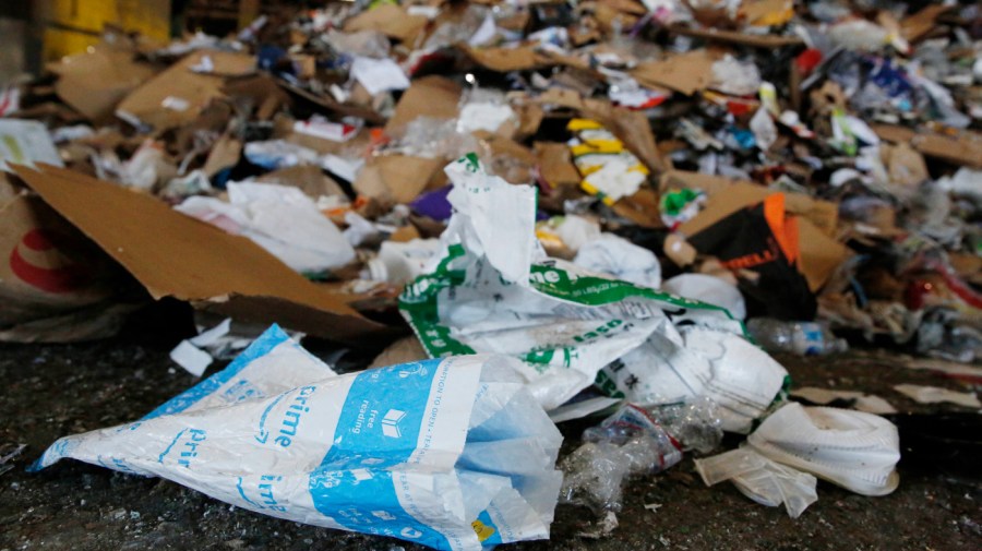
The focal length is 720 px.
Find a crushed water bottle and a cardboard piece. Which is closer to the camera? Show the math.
Crushed water bottle: pixel (617, 458), depth ≈ 64.2 cm
Cardboard piece: pixel (194, 258), depth ≈ 75.3 cm
Depths: 64.2 < 75.3
Answer: crushed water bottle
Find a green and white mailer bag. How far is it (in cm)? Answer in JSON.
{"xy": [576, 315], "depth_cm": 75.0}
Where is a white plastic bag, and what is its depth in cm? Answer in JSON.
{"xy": [277, 224], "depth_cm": 101.7}
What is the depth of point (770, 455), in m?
0.70
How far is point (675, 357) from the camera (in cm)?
74.7
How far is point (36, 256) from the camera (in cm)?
75.8
